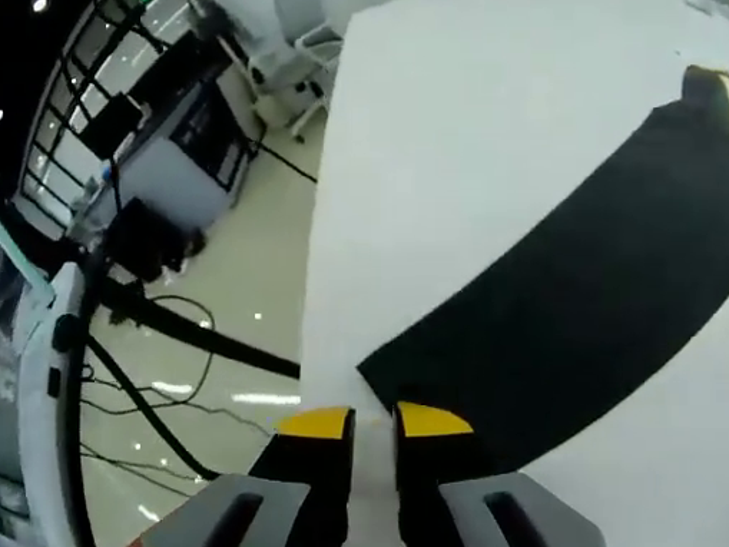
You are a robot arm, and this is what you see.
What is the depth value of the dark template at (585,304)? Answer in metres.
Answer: 0.12 meters
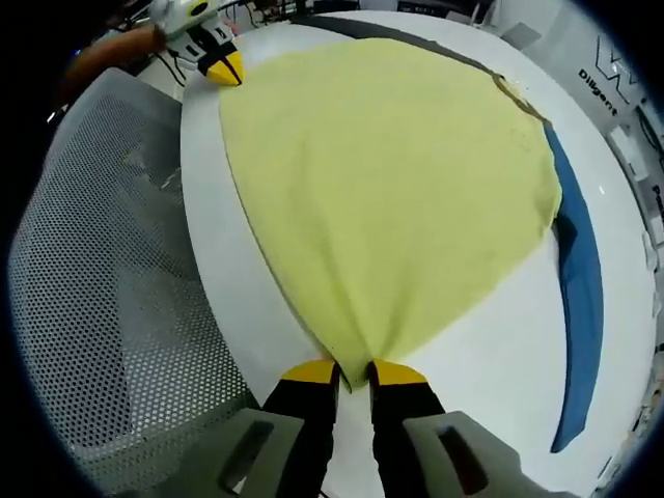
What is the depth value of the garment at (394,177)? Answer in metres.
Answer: 0.15 meters
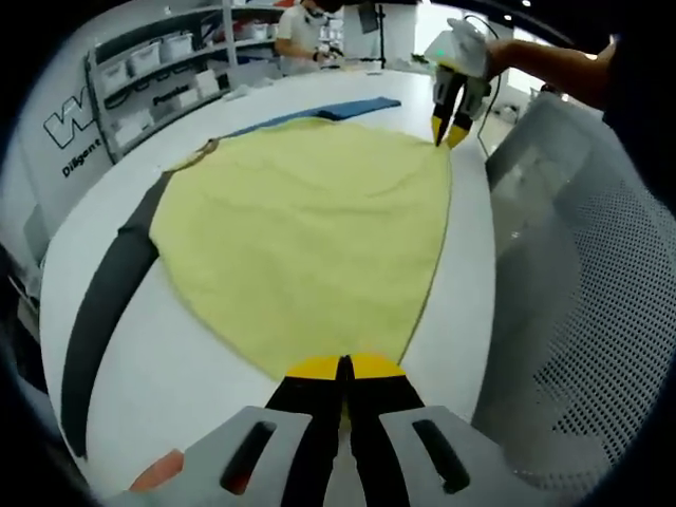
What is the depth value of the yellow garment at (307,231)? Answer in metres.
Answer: 0.19 meters
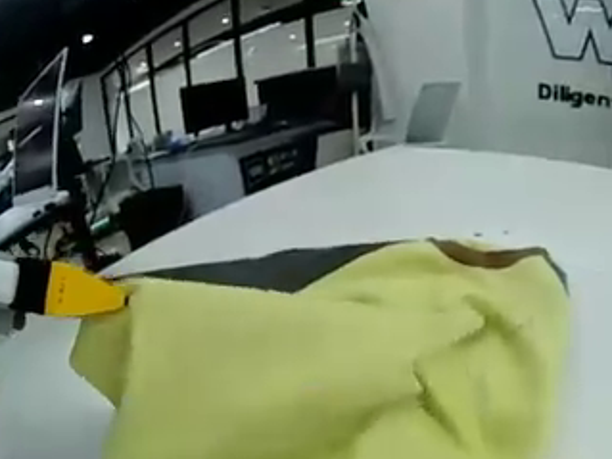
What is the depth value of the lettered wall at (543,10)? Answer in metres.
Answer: 1.97 meters
